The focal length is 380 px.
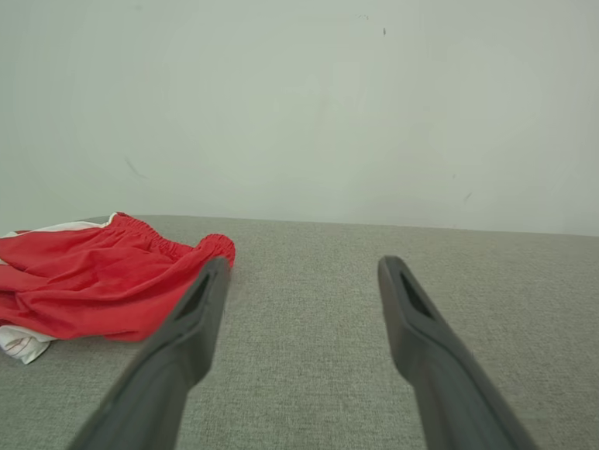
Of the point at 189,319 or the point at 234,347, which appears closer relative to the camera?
the point at 189,319

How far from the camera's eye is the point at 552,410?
0.226 metres

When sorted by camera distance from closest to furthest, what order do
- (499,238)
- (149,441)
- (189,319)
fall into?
(149,441)
(189,319)
(499,238)

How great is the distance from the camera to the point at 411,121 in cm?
59.5

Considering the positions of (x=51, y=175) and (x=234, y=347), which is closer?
(x=234, y=347)

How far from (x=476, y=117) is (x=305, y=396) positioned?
53.0cm

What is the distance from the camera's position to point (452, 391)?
0.067 m

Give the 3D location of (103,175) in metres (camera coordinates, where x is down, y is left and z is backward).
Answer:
(-0.083, 0.329, -0.626)

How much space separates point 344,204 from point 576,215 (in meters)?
0.407

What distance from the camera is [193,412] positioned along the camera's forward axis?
216 mm

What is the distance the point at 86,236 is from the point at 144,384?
31.6 centimetres

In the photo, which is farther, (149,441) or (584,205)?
(584,205)

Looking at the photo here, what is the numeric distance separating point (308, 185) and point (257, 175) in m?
0.085

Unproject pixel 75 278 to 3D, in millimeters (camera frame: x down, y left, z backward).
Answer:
(39, 163, -270)

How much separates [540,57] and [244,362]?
1.996 feet

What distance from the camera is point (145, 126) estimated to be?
0.597m

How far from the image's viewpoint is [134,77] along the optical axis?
0.572m

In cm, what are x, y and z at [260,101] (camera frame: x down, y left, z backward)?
(-19.1, 6.1, -58.4)

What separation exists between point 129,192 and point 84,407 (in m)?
0.479

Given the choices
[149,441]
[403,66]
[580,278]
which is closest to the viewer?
[149,441]

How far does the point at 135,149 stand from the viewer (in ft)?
2.001

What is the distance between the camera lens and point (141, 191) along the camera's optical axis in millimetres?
636

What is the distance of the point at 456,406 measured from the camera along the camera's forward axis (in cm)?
6.4
